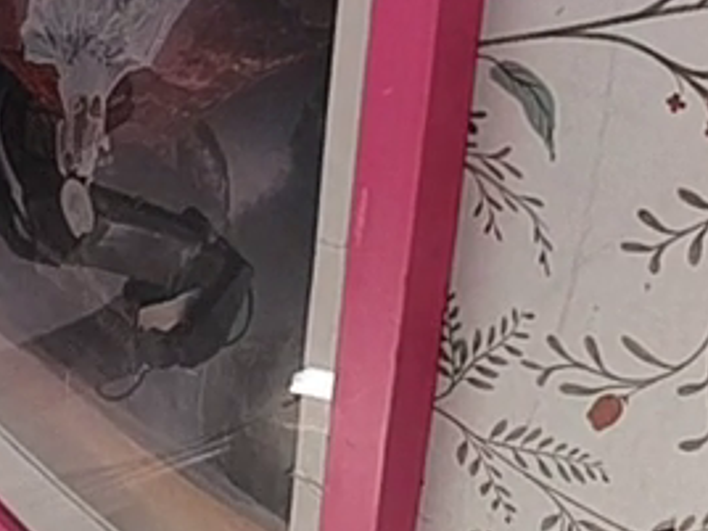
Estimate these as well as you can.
### Quick one: depth of the spot at pixel 54,305? Round it.
38 cm

### Compare the depth of the spot at pixel 479,447 and the spot at pixel 149,474. Which is farther?
The spot at pixel 149,474

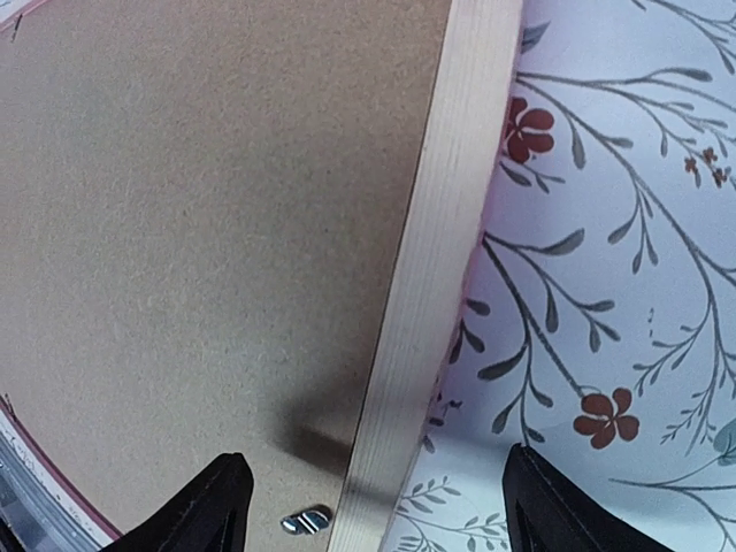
### Quick one: depth of the spot at pixel 690,458? Round it.
8 cm

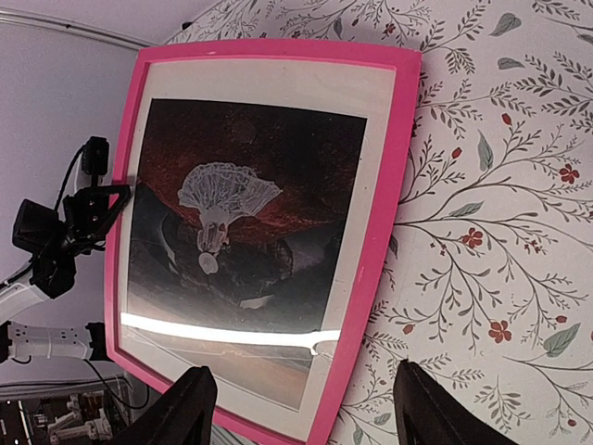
### Quick one: depth of the spot at pixel 422,413? Round it.
7 cm

